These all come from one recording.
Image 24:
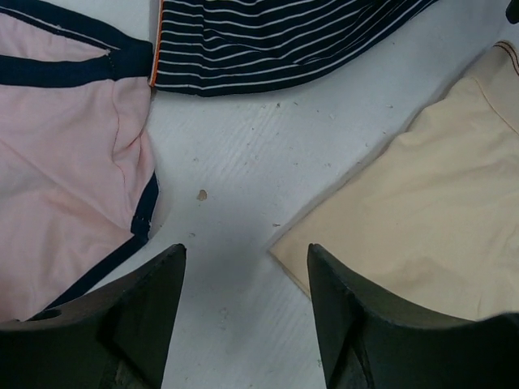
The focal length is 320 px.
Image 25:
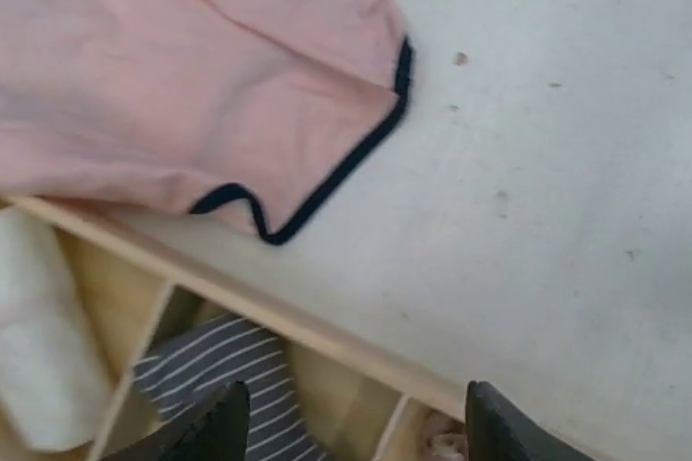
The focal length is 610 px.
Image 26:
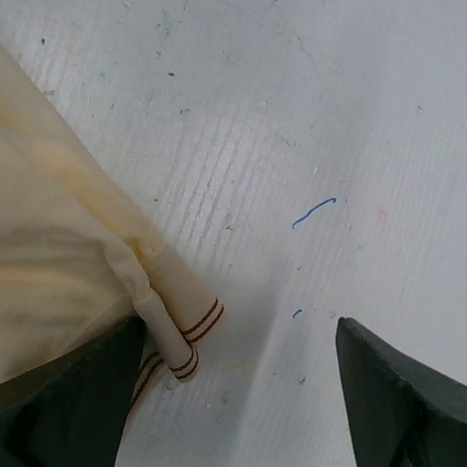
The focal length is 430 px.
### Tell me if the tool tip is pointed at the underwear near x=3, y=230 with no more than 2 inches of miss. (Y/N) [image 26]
N

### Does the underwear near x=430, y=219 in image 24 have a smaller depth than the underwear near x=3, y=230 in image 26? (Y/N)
N

